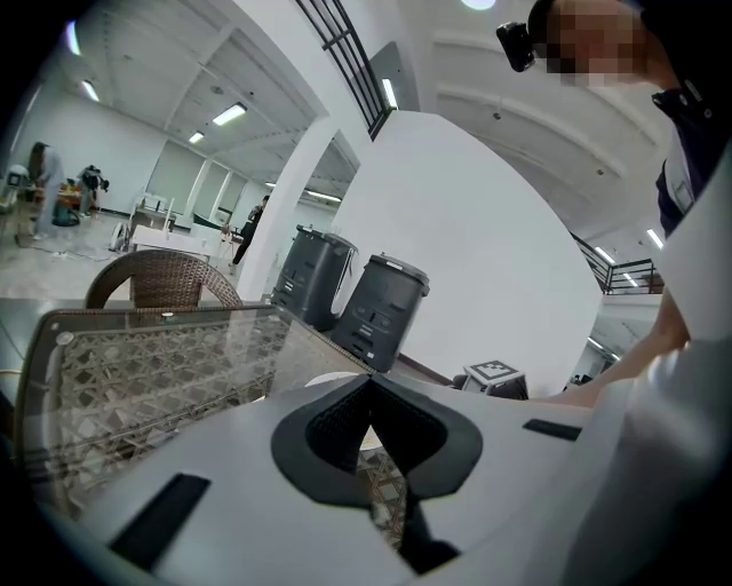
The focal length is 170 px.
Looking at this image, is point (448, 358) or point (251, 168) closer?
point (448, 358)

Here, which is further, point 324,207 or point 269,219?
point 324,207

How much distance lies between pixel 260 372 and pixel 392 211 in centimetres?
223.7

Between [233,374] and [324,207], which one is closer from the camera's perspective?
[233,374]

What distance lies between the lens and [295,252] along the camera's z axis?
155.4 cm

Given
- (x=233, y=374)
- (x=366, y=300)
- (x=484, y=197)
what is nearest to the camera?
(x=233, y=374)

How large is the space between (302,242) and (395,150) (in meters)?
1.945

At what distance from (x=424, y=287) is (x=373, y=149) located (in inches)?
91.28

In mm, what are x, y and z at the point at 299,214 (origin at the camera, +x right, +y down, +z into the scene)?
(-2119, -2374, 4900)

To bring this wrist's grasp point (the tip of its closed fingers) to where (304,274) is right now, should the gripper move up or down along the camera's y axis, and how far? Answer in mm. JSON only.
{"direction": "up", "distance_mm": 207}

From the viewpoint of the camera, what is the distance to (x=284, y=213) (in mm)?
1596

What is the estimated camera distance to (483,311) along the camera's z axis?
177.3 centimetres

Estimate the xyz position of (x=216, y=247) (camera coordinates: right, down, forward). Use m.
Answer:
(-3.148, -0.905, 2.881)

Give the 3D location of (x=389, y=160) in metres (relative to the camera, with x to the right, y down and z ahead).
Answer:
(0.313, -1.853, 2.104)

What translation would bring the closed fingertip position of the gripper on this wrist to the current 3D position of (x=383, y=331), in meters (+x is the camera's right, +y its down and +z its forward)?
(0.120, 0.264, 1.218)

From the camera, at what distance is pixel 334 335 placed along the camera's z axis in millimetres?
1464

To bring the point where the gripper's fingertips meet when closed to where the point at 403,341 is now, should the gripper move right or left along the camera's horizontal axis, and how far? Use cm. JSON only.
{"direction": "right", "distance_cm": 29.7}

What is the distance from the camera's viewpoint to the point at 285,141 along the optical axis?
90.05 inches

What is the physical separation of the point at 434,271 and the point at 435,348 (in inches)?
36.31

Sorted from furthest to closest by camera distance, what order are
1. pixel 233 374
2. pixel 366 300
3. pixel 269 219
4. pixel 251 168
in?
1. pixel 251 168
2. pixel 269 219
3. pixel 366 300
4. pixel 233 374

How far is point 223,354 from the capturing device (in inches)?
10.00

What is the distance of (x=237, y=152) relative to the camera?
284.8 centimetres

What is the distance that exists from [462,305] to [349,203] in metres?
2.013

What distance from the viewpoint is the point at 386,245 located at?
6.983 feet

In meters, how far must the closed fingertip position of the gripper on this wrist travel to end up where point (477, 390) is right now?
0.149

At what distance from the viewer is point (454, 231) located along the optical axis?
6.127 feet

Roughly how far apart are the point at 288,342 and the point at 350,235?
2.078 m
